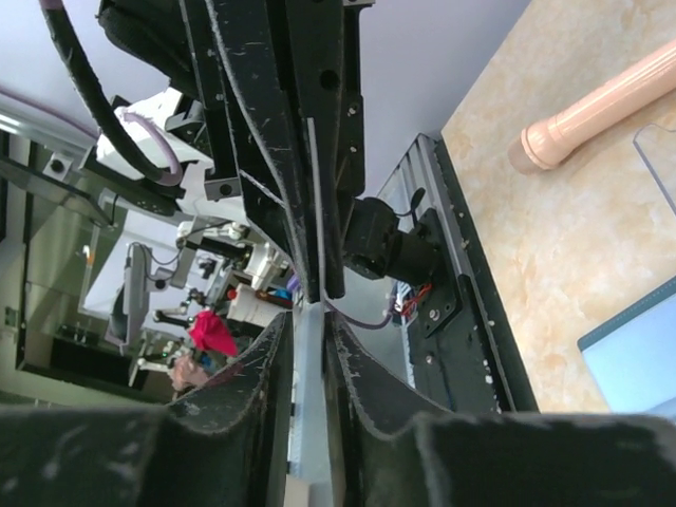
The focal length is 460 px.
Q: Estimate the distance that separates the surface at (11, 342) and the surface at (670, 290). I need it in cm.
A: 550.8 cm
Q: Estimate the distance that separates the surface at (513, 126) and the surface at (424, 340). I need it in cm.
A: 28.3 cm
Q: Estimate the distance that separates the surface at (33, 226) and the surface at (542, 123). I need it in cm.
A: 502.5 cm
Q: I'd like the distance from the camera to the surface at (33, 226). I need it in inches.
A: 170.4 in
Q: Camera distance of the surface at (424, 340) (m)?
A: 0.567 m
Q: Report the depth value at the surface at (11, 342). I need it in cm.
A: 443.9 cm
